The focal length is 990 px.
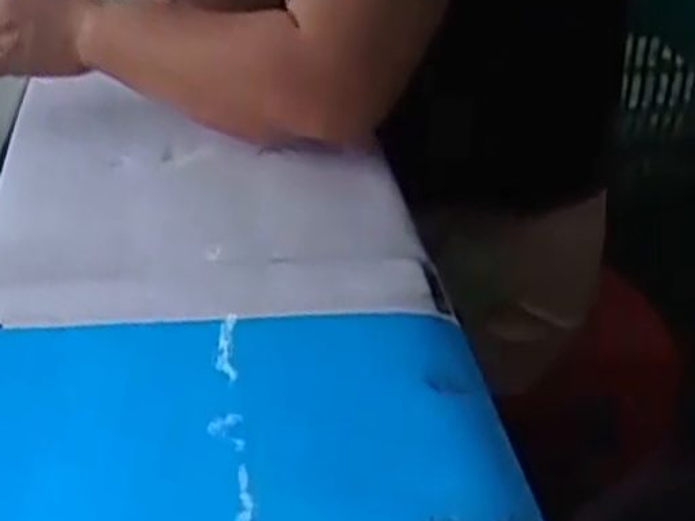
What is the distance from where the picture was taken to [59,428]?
55.3cm

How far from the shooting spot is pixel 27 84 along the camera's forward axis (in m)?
0.808

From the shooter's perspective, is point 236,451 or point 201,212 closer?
point 236,451

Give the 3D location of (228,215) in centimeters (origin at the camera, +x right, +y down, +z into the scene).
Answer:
(-7.5, -2.9, 62.5)

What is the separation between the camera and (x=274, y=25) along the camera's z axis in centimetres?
67.4

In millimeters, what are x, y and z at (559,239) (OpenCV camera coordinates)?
(201, -20, 974)

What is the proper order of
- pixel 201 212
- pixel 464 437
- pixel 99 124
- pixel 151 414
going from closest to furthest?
pixel 464 437 < pixel 151 414 < pixel 201 212 < pixel 99 124

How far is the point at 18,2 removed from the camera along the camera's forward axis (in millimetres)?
735

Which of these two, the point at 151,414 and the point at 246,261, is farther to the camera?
the point at 246,261

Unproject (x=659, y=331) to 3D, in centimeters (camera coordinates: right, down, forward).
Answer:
(45.9, 10.5, 152.9)

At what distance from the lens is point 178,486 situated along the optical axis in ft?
1.843

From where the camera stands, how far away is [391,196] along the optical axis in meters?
0.683

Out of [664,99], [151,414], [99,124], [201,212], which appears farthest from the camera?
[664,99]

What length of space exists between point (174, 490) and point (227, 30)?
1.105 ft

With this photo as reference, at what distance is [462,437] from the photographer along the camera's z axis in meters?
0.492

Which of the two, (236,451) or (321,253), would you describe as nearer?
(236,451)

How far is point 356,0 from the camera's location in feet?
2.134

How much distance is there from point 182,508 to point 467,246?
0.460 m

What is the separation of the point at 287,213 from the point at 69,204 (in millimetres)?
140

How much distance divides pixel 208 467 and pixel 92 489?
0.070 meters

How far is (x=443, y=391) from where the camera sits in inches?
19.88

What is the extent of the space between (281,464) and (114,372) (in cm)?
10.8

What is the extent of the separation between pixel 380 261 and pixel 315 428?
0.120 metres
